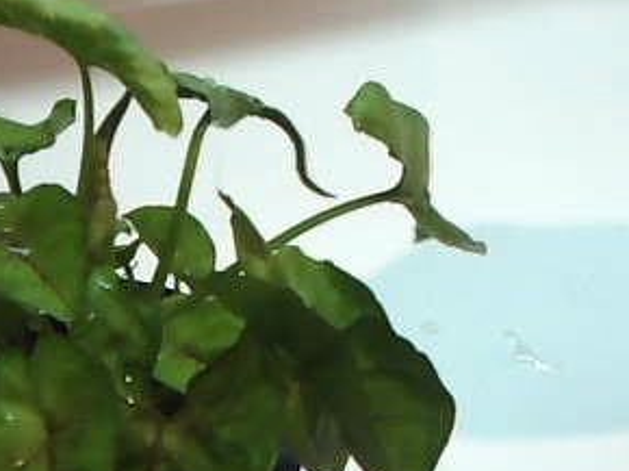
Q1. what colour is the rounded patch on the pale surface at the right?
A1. Light blue

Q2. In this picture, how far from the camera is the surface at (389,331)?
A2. Looking through the camera, the surface at (389,331) is about 9.6 inches away.

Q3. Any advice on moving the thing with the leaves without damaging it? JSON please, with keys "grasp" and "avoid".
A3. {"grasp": "hold it low down by its base or container, once that's in view, and move slowly", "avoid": "pulling or squeezing the thin stems and leaves"}

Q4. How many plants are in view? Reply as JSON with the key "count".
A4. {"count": 1}

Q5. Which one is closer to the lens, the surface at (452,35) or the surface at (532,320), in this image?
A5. Between the surface at (452,35) and the surface at (532,320), the one closer to the camera is the surface at (532,320).

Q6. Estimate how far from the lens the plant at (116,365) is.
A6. From the lens, the plant at (116,365) is about 8.8 inches away.

